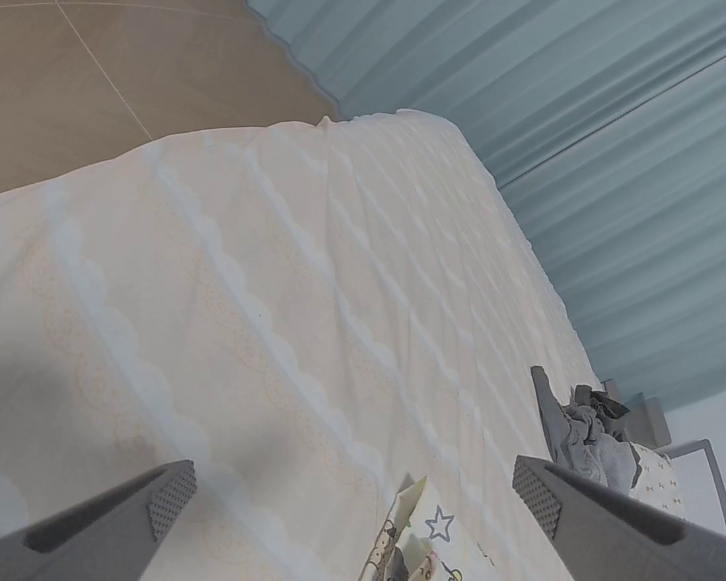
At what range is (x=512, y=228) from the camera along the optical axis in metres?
1.055

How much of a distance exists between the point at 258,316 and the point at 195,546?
0.413 ft

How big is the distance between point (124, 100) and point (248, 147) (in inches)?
27.15

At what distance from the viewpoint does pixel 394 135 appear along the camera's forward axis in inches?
22.31

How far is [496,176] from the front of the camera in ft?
4.626

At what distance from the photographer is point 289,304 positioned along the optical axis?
0.727 feet

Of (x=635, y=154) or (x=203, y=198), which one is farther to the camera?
(x=635, y=154)

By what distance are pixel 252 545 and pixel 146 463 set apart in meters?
0.063

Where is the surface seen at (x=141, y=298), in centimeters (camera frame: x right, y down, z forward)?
(-10.8, 0.4, 14.8)

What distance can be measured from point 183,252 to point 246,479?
125mm

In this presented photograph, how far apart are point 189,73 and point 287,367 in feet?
3.549

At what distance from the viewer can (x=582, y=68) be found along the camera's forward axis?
1.066 meters

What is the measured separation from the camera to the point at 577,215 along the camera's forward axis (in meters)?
1.346

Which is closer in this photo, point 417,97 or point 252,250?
point 252,250

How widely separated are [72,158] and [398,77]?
1.298 metres

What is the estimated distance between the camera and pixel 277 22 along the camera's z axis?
54.50 inches

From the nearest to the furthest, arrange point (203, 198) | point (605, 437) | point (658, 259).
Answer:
point (203, 198) < point (605, 437) < point (658, 259)

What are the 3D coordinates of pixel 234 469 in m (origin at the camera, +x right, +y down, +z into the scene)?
(-0.061, 0.086, 0.146)

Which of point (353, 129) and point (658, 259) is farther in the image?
point (658, 259)

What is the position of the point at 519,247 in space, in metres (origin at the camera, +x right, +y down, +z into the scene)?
(0.477, -0.131, 0.991)

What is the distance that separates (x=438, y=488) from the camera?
9.84 inches

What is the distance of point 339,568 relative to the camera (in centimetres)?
15.6

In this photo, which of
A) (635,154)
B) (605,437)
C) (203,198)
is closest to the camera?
(203,198)
